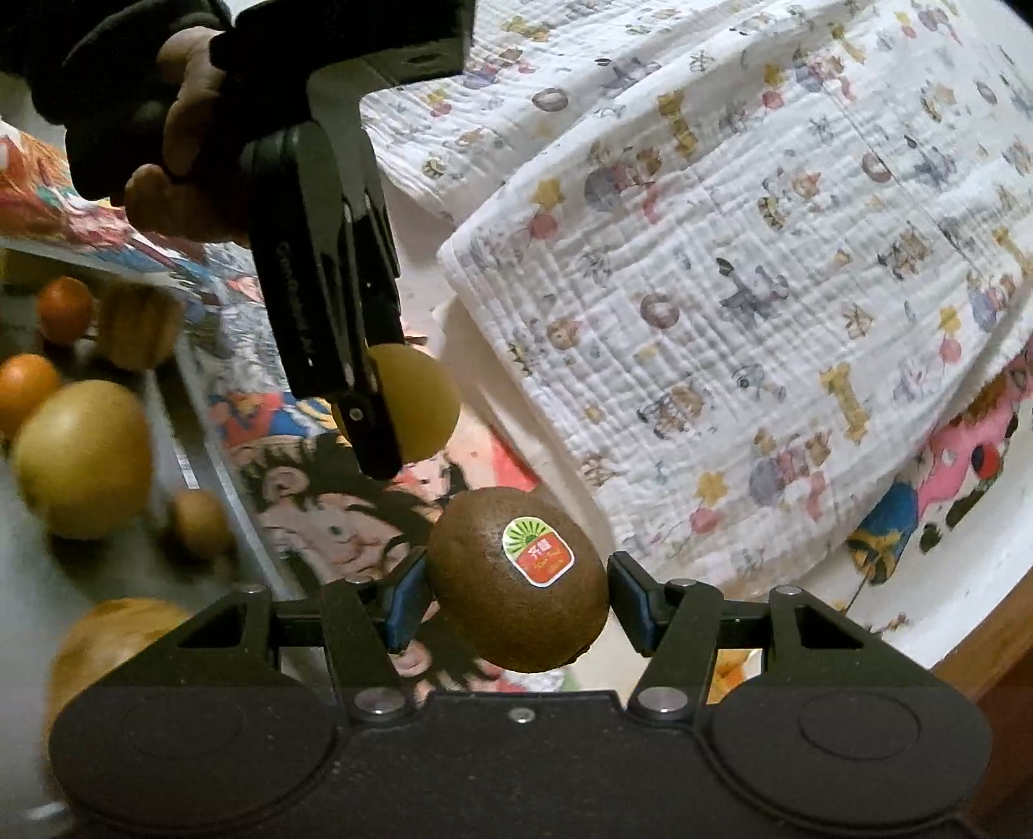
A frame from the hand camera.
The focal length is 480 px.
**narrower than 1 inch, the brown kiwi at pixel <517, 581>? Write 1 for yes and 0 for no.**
0

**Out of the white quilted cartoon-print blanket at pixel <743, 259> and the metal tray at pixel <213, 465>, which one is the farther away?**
white quilted cartoon-print blanket

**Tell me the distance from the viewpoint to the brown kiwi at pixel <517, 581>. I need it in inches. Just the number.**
4.7

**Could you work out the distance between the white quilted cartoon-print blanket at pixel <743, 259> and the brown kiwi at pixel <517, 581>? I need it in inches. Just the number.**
15.6

